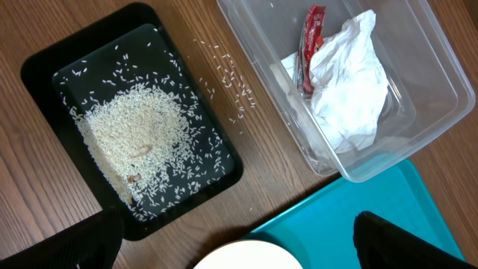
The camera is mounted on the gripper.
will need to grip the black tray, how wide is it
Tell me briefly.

0.195 metres wide.

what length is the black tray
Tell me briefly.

Roughly 0.287 metres at its longest.

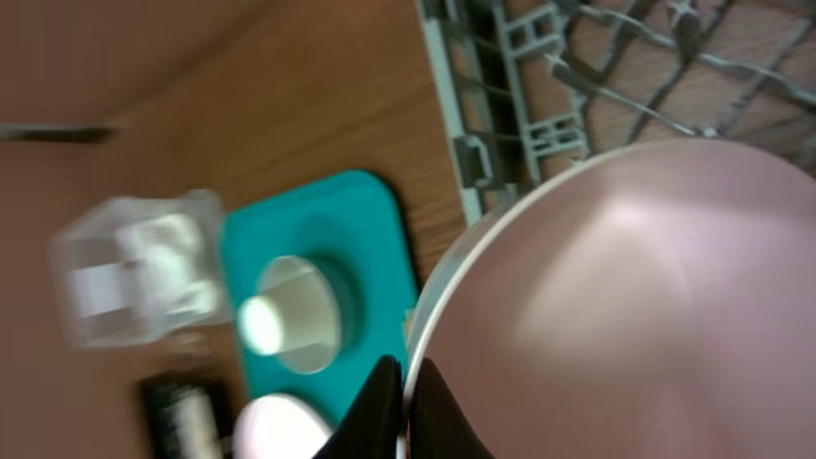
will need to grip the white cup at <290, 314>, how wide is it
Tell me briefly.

0.090 metres wide.

